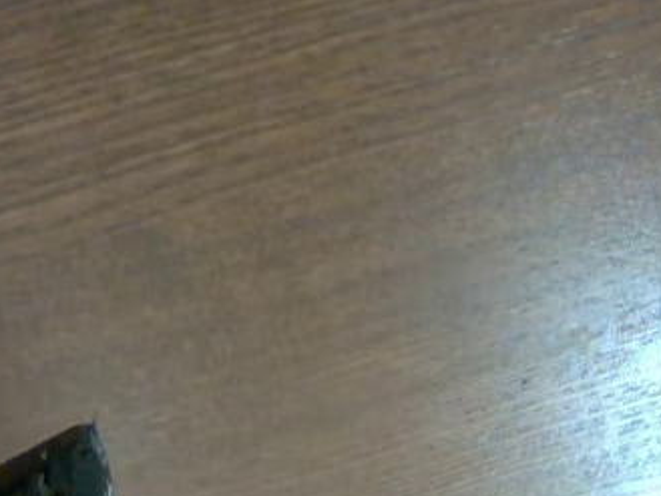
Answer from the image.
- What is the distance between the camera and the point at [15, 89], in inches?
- around 7.4 inches
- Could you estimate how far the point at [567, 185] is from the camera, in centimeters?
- around 19.1 centimeters
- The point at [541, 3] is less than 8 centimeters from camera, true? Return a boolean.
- false
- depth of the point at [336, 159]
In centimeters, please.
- around 19.1 centimeters
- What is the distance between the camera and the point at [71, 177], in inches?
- around 7.7 inches
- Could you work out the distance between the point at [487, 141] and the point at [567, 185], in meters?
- around 0.029 meters
